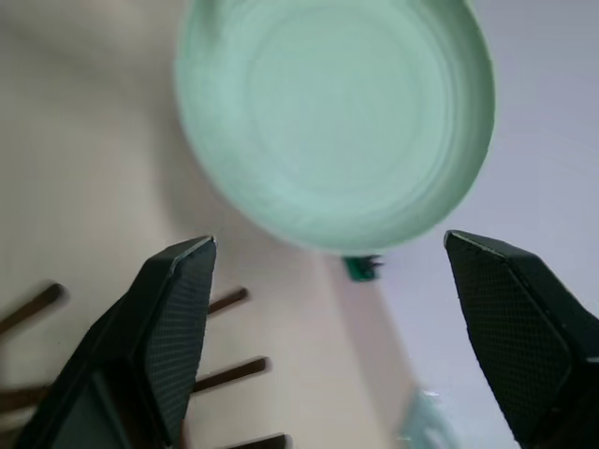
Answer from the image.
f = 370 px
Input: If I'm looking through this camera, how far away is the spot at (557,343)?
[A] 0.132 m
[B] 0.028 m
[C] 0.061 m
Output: C
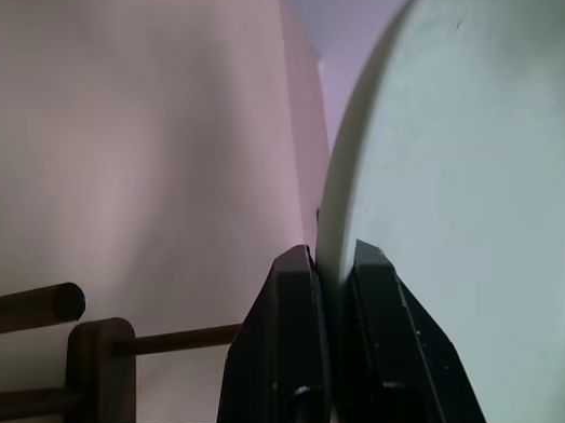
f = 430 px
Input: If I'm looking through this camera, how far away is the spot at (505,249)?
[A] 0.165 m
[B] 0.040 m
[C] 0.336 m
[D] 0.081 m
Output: A
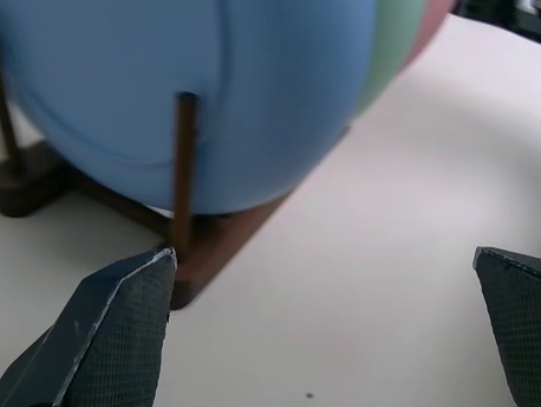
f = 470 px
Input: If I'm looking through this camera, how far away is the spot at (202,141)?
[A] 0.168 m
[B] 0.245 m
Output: A
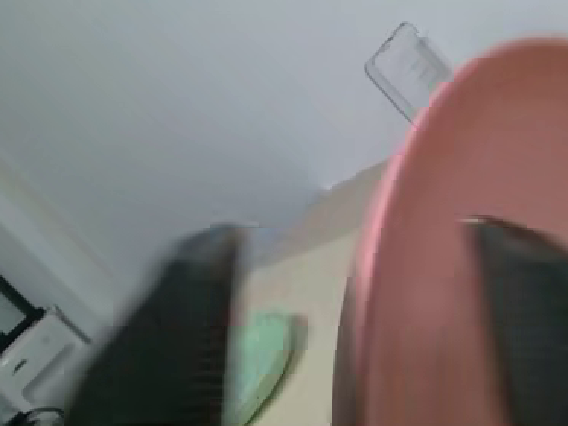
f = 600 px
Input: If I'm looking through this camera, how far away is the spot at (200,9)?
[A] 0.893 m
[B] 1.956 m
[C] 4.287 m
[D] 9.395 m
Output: A
